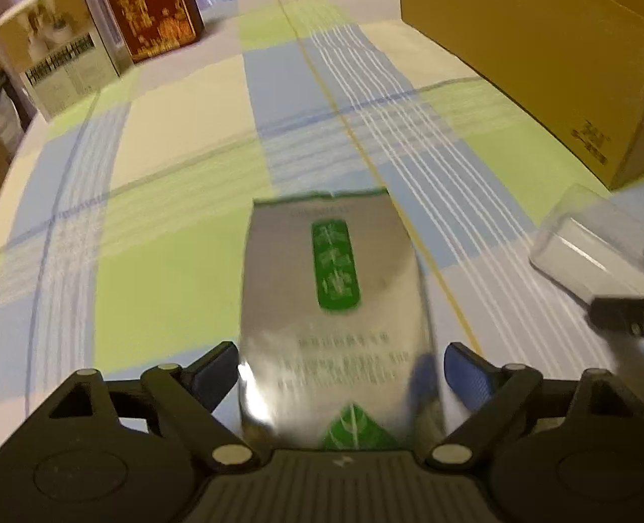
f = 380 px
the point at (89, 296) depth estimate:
9.3 inches.
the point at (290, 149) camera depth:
11.2 inches.
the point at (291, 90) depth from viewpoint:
13.1 inches.
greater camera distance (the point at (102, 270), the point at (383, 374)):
The point at (102, 270).
